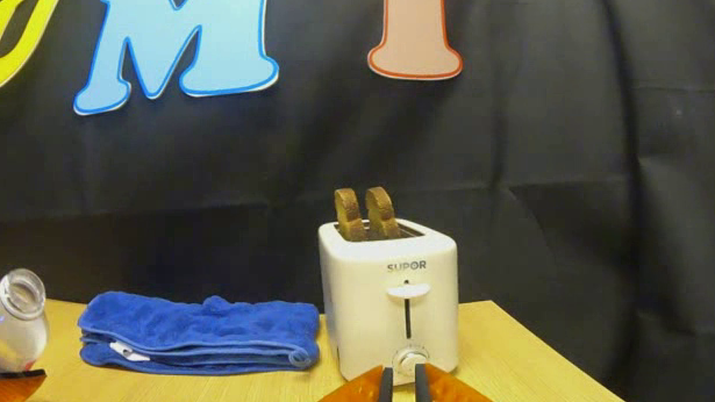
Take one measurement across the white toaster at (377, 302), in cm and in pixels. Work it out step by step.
Actual size ≈ 12.3 cm
Endpoints: (325, 305), (457, 298)
Size in the image = √((457 − 325)² + (305 − 298)²) = 132 px
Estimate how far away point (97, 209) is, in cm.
43.7
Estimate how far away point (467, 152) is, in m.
0.577
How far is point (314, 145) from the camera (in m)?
0.518
